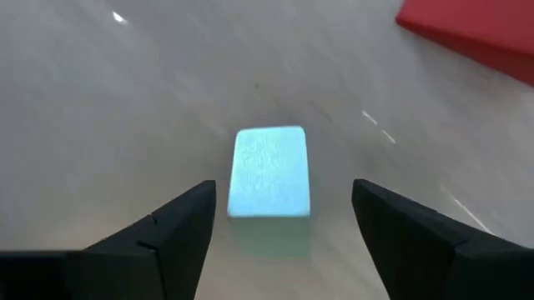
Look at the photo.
sideways move needed to align with the pale mint-teal block at 270,170 in inches?
left by 0.3
What left/right and up/down correction puts the red block at 476,33 dead ahead of the jaws in inches?
right by 2.5 / up by 2.4
How much does the wrist need to advance for the fingertips to be even with the pale mint-teal block at 270,170 in inches?
0.3
